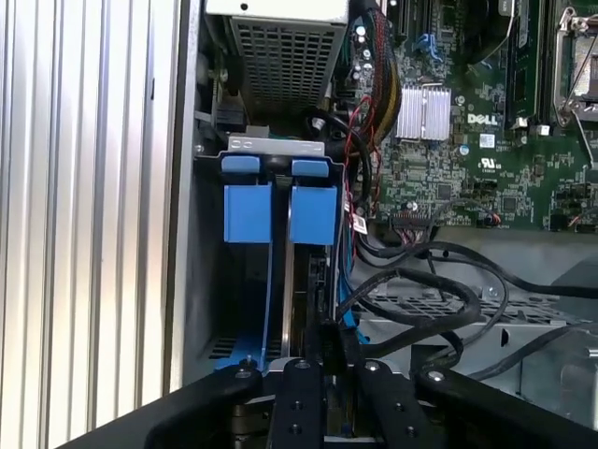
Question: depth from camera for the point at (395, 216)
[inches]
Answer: The depth is 12.1 inches.

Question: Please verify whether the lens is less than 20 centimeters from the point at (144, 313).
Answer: no

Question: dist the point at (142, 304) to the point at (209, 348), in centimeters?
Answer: About 12.0 centimeters.

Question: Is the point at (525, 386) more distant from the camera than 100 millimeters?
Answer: yes

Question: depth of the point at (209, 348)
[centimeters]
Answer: Looks like 22.6 centimeters.

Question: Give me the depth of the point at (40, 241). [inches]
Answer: Its depth is about 12.2 inches.

